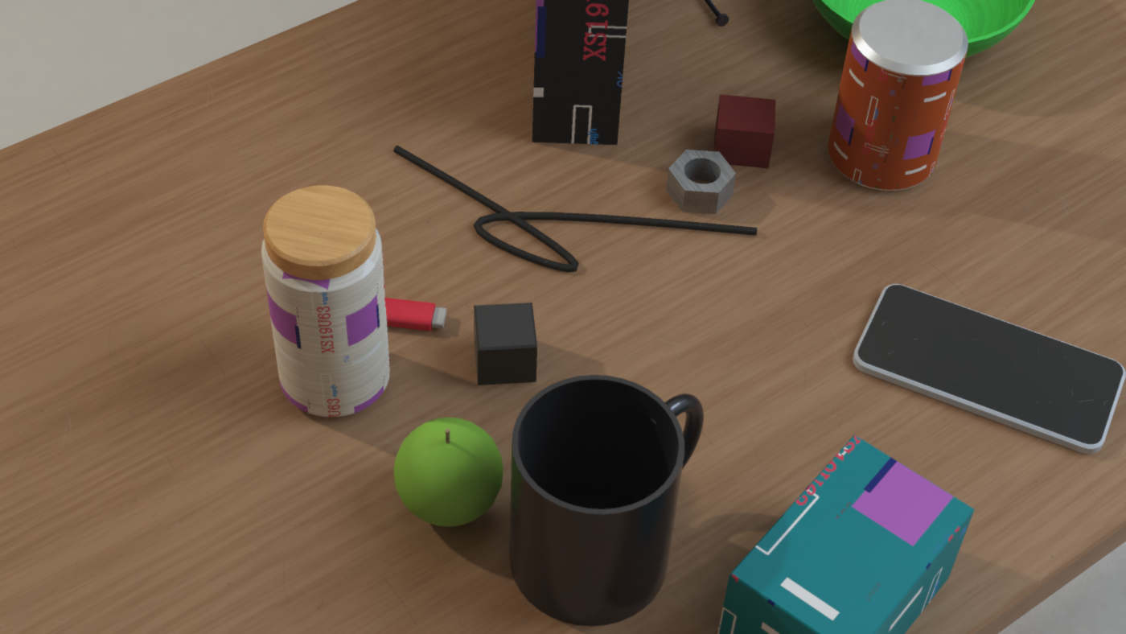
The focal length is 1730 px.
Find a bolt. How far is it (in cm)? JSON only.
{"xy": [720, 17], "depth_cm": 125.9}
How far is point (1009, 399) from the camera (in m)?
1.037
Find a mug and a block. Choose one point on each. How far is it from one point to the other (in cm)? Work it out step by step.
Mug: pixel (597, 468), depth ≈ 97.0 cm
Block: pixel (745, 130), depth ≈ 114.7 cm
Gap in the image plane ≈ 23.2 cm
Depth gap = 114.7 − 97.0 = 17.7 cm
Distance = √(gap in the image plane² + depth gap²) = √(23.2² + 17.7²) = 29.2 cm
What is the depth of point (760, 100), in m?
1.167
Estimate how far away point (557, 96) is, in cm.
114.6
